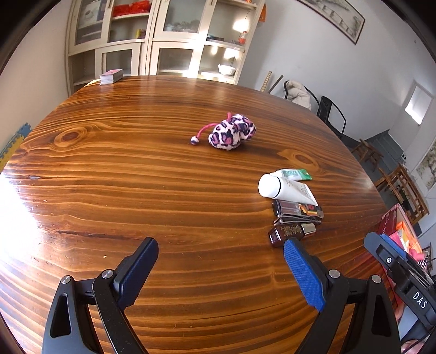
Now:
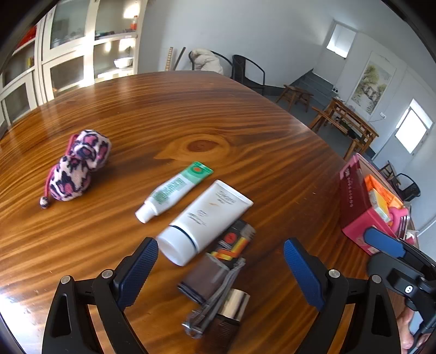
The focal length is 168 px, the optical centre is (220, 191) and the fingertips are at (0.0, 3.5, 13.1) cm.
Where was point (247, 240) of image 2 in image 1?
[317, 215]
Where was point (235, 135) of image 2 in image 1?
[322, 162]
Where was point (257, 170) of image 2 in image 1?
[331, 187]
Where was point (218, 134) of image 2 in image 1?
[313, 157]
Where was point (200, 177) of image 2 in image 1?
[305, 177]
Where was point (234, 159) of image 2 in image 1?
[320, 175]
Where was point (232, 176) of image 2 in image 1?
[318, 183]
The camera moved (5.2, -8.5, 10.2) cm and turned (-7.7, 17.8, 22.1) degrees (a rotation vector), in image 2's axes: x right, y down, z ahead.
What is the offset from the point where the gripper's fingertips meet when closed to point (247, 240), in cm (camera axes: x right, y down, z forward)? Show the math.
In image 1: (317, 215)
Lens distortion: too large to triangulate
Depth ≈ 14.0 cm
Right of the camera ≈ 2.4 cm
Down from the camera ≈ 4.2 cm
From the fingertips = (right, down, depth) - fingertips = (2.4, 4.2, 14.0) - (0.0, 3.5, 13.1) = (2.4, 0.7, 0.9) cm
Between the fingers? maybe
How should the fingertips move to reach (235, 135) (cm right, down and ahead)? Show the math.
In image 1: (322, 162)
Lens distortion: too large to triangulate
Depth ≈ 26.0 cm
Right of the camera ≈ 2.3 cm
Down from the camera ≈ -9.1 cm
From the fingertips = (right, down, depth) - fingertips = (2.3, -9.1, 26.0) - (0.0, 3.5, 13.1) = (2.3, -12.6, 12.9) cm
Between the fingers? no
